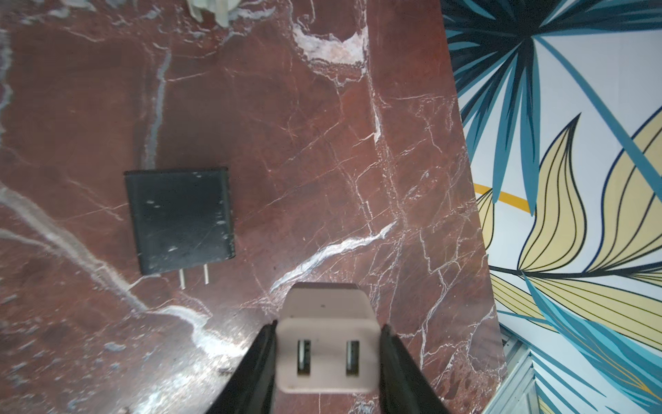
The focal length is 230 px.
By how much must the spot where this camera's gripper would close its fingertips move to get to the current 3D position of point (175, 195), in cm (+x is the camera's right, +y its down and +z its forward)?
(-7.8, -5.5, 2.5)

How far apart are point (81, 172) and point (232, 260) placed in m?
0.093

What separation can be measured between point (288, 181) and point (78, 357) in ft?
0.513

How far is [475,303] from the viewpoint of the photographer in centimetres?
31.9

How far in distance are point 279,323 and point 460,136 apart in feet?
0.873

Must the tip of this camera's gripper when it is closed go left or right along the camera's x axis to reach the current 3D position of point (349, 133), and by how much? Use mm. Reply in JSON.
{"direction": "right", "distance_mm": 20}

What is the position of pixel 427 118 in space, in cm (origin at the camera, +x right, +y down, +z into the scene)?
(10.2, -8.0, 23.3)

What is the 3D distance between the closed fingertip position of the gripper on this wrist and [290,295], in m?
0.023

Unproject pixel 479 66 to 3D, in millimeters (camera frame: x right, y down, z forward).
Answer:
(177, -148, 267)

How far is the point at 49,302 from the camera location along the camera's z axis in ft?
0.409

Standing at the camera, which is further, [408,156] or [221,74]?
[408,156]

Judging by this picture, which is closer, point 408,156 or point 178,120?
point 178,120

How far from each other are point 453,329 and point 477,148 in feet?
0.744

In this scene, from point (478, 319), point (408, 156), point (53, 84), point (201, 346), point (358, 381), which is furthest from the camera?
point (478, 319)

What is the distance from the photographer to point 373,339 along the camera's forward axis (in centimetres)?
8.5

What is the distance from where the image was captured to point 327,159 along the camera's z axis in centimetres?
18.9

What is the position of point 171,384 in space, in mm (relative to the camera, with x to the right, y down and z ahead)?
(-104, 113, 157)

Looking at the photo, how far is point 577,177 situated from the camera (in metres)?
0.240

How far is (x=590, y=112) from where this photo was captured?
0.693 ft

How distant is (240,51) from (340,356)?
16.9 centimetres

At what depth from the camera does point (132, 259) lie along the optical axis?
0.139 meters

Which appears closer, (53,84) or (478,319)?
(53,84)

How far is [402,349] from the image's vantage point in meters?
0.078

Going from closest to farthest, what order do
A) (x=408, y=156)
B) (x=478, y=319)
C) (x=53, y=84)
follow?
(x=53, y=84) → (x=408, y=156) → (x=478, y=319)

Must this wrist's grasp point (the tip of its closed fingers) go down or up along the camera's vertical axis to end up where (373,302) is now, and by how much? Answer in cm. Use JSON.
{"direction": "down", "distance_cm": 4.0}

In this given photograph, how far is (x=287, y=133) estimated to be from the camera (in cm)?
17.1

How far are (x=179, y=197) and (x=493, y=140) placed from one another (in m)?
0.342
